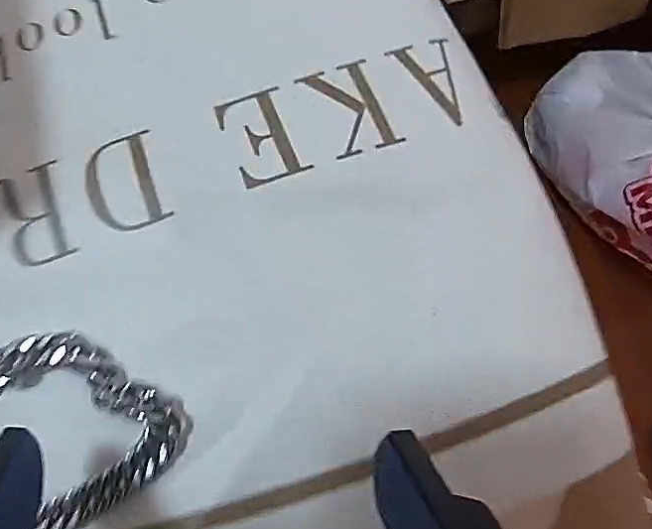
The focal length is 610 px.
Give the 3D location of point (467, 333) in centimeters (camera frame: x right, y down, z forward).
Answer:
(3.5, 1.7, 14.8)

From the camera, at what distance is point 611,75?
57.2 centimetres

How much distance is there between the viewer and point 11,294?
5.71 inches

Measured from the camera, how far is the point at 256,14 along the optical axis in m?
0.172

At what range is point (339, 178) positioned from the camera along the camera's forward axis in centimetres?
15.7

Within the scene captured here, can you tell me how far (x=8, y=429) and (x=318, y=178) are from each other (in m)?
0.097

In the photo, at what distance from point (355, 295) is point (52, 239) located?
8.0 cm

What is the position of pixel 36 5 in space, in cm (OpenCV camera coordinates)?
(-9.2, -8.7, 17.2)

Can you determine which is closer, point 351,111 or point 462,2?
point 351,111

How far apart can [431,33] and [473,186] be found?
0.050 m

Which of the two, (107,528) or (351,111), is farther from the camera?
(351,111)

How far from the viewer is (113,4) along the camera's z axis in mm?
172

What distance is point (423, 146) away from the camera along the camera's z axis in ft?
0.529

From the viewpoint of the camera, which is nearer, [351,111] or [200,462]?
[200,462]

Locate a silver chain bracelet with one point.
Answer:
(54, 402)

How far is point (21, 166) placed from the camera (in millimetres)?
155

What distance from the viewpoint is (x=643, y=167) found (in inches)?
19.89
